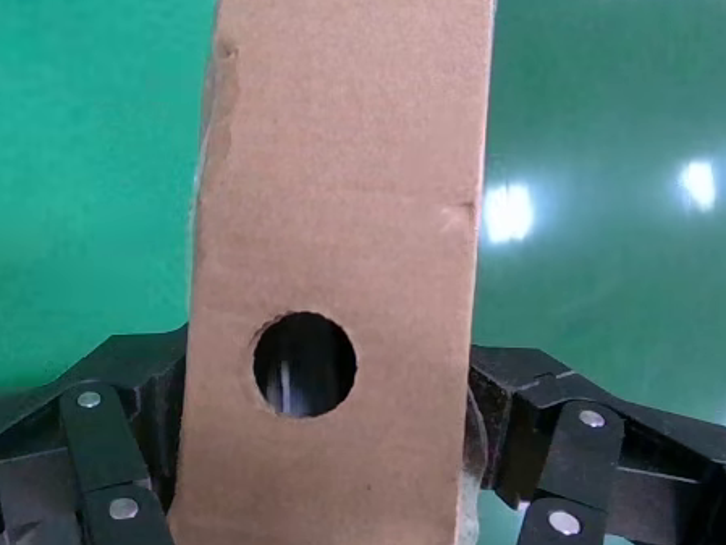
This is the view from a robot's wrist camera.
point (277, 167) distance from lens: 119 mm
the box at (343, 186)/point (688, 372) farther from lens: point (688, 372)
sensor-to-point (233, 238) distance: 118 mm
spatial distance point (233, 238) to the box at (343, 186): 20 mm
point (317, 168) depth estimate: 119 mm
point (201, 435)/point (561, 299) closer to camera: point (201, 435)
distance between point (710, 31) and point (688, 372): 380 mm
